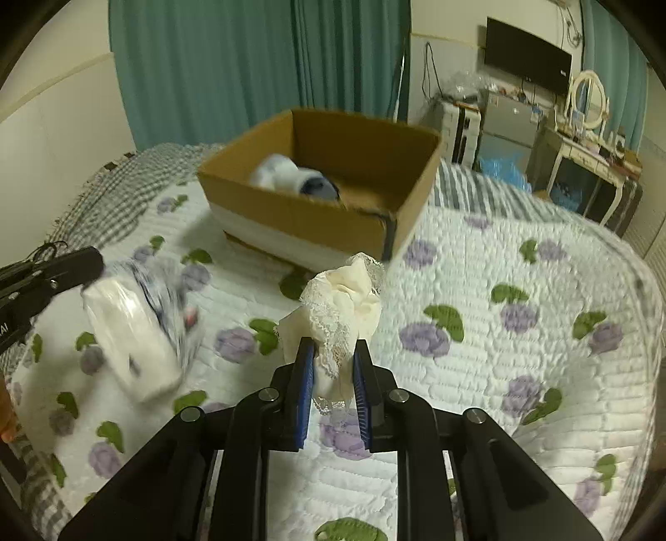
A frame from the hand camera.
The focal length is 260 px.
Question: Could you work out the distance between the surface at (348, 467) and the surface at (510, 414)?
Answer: ~14.9 centimeters.

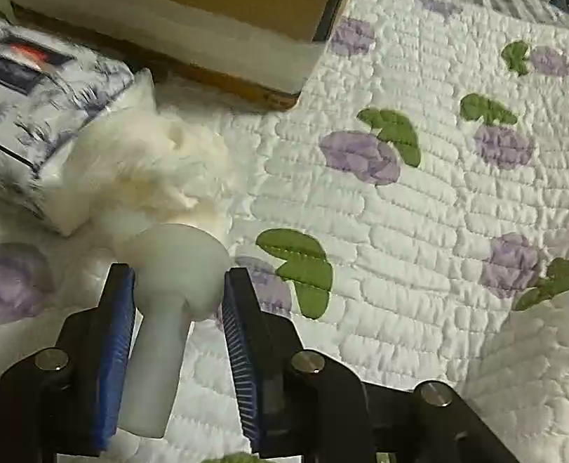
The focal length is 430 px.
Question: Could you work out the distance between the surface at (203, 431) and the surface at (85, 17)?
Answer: ~22.8 centimeters.

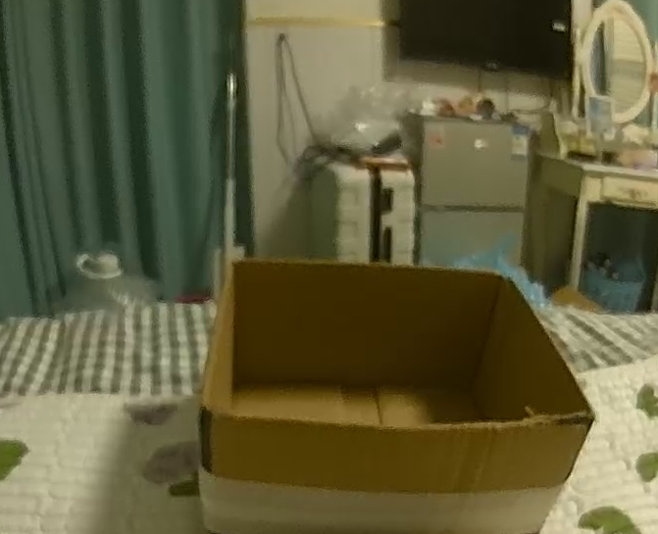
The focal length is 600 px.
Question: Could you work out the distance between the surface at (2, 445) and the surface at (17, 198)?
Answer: ~195.5 centimeters.

